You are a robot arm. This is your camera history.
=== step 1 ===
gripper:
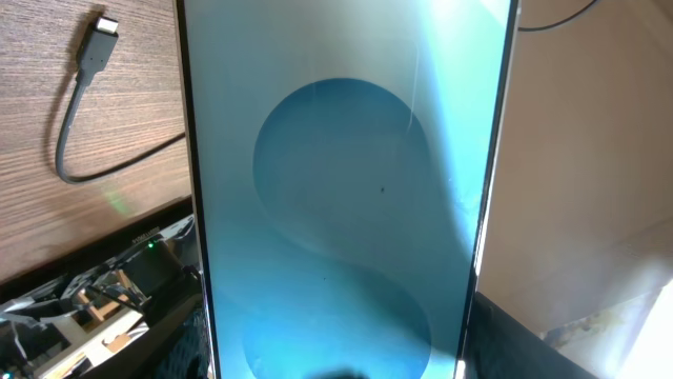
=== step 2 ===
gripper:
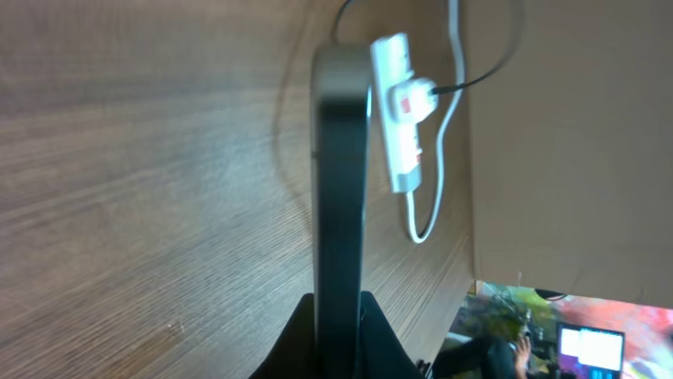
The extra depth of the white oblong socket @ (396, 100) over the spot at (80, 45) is 23.6 cm.
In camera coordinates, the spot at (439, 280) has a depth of 66.2 cm.
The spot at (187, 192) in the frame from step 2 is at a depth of 22.9 cm.
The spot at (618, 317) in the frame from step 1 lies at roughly 83.4 cm from the camera.
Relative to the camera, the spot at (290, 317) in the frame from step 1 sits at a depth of 8.8 cm.
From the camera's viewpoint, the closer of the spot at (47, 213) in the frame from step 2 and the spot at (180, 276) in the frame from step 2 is the spot at (47, 213) in the frame from step 2.
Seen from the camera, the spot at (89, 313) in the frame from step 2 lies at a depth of 18.5 cm.
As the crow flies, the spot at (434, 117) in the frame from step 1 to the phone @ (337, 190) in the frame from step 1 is 2.7 cm.
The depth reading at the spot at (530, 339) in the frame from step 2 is 206.1 cm.
